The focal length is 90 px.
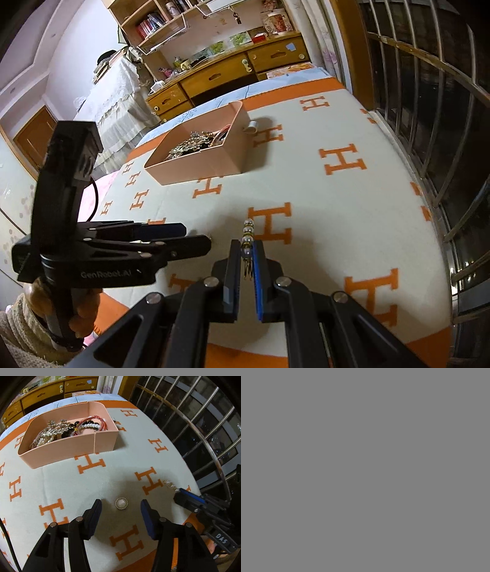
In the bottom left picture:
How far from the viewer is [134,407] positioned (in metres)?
0.279

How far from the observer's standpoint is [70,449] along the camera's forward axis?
12.3 centimetres

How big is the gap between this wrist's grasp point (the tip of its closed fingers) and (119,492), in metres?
0.017

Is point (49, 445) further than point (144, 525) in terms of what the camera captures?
No

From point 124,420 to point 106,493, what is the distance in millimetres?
208

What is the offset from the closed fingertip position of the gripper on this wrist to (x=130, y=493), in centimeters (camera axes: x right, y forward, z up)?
(1.7, 1.4, 1.1)

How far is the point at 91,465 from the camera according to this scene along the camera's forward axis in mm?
147

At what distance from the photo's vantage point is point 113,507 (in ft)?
0.428

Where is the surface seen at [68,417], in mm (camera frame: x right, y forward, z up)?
(-128, 165, 151)

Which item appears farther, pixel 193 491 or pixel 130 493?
pixel 193 491

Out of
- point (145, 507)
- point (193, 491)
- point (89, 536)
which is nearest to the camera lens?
point (89, 536)

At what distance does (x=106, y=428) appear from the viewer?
0.158m

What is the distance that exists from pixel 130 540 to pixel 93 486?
100mm

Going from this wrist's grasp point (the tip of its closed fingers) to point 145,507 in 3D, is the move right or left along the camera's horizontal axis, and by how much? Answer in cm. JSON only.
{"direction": "right", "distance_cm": 2.8}

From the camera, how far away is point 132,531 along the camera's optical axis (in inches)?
4.79

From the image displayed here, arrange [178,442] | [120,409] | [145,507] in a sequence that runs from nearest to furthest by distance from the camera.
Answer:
[145,507] < [120,409] < [178,442]

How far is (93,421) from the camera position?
0.560 feet

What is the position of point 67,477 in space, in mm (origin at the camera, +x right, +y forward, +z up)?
(-82, 129, 2)

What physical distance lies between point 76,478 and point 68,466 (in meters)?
0.026

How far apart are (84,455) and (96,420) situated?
109 millimetres

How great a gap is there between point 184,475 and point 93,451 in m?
0.220

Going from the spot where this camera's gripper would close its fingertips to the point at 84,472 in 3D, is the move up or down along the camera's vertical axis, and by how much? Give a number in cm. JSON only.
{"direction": "up", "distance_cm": 4.4}

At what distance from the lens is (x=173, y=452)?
0.219 meters

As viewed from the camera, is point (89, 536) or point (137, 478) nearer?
point (89, 536)

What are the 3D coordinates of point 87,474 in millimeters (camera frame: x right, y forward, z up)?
(-51, 139, 5)

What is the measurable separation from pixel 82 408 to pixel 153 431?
0.665 ft

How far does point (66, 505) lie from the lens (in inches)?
4.48
